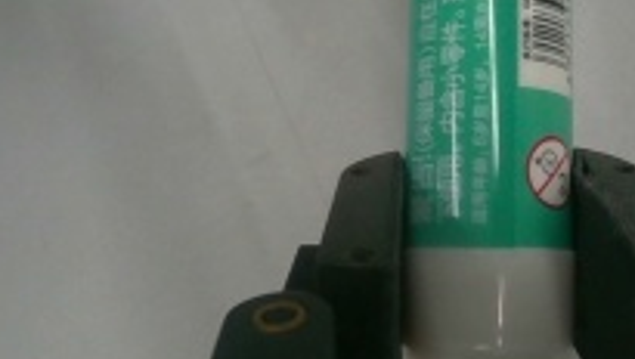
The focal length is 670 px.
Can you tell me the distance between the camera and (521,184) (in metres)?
0.076

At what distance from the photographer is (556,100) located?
7.8cm

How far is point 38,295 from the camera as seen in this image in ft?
0.595

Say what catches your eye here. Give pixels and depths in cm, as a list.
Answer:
- tube (490, 94): 7.7 cm

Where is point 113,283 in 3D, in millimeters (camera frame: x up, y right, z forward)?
(-25, -49, 174)

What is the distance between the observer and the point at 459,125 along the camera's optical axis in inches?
3.07

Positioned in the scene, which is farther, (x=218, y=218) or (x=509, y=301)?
(x=218, y=218)

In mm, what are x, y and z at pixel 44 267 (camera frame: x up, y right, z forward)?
(-22, -68, 183)

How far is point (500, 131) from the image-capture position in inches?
3.00

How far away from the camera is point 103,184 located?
182 millimetres

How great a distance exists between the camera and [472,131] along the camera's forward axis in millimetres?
77

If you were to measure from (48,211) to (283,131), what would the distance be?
0.221 feet

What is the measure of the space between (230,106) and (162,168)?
0.023 meters

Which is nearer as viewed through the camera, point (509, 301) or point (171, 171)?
point (509, 301)

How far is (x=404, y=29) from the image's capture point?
16.0 centimetres

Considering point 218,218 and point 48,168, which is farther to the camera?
point 48,168

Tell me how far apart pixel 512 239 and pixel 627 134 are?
74mm

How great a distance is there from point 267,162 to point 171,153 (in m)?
0.027
